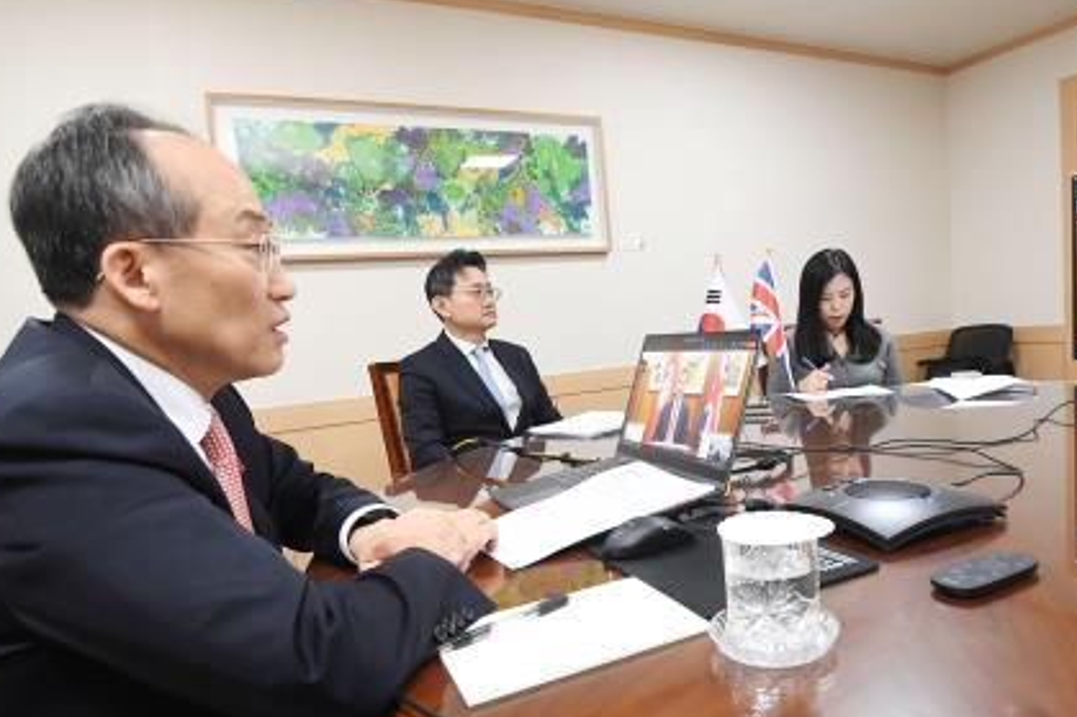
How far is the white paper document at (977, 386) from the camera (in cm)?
233.2
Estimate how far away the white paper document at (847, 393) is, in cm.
245.6
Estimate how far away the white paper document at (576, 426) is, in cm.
212.5
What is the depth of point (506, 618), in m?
0.74
